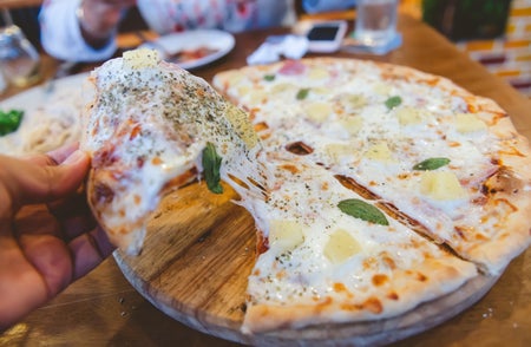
<question>Tell me the distance between the camera and the white plate at (194, 44). Use feet. Number only.</question>
<answer>4.1</answer>
<question>Tell me the distance between the camera and the spot at pixel (430, 52). Use feet. Number only.</question>
<answer>3.6</answer>
<question>Tell me the distance between the camera and the white napkin at (279, 50). Use feet. Number only.</question>
<answer>3.8</answer>
<question>Tell me the distance between the camera and the spot at pixel (12, 263). Use feet. Number only.</question>
<answer>1.9</answer>
<question>Tell me the distance between the camera and the spot at pixel (176, 0). Use feet. Number only.</question>
<answer>4.4</answer>
<question>Tell me the distance between the camera and the spot at pixel (505, 12). Use feet. Number only.</question>
<answer>4.8</answer>
<question>What is the distance between the white napkin at (279, 50) and the white plate at (194, 44), measured point to point in feet? Number only.</question>
<answer>0.7</answer>
